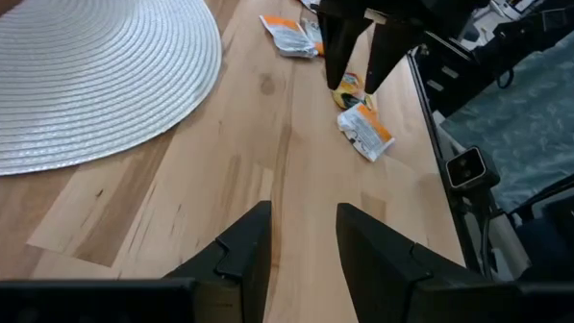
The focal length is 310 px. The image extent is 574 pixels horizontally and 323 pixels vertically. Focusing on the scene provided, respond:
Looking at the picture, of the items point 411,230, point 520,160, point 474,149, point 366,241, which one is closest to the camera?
point 366,241

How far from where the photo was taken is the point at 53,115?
206 mm

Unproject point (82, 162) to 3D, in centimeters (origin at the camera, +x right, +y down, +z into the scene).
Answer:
(-13.3, 0.1, 19.8)

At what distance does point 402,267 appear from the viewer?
6.4 cm

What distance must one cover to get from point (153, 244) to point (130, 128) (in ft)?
0.299

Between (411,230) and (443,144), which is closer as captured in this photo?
(411,230)

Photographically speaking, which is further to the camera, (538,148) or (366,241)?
(538,148)

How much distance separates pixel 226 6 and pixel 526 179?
2570 millimetres

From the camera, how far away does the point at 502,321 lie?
0.039 m

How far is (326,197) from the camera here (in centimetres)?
28.7

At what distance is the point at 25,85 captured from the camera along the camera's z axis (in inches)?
8.24

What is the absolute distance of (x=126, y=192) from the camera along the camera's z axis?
0.203m

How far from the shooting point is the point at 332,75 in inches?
12.09

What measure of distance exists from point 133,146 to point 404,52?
269 mm

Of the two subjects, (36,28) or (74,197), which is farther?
(36,28)

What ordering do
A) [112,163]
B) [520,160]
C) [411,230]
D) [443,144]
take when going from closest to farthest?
[112,163] → [411,230] → [443,144] → [520,160]

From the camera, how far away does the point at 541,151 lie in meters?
2.197

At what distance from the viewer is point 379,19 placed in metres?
0.307

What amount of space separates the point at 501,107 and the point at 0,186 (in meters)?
3.187

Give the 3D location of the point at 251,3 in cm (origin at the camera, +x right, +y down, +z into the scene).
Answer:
(-5.0, -22.0, 43.3)

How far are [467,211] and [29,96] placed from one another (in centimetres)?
43.7

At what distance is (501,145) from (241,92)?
2895 mm

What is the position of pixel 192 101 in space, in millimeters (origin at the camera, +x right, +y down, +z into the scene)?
(-83, -53, 272)
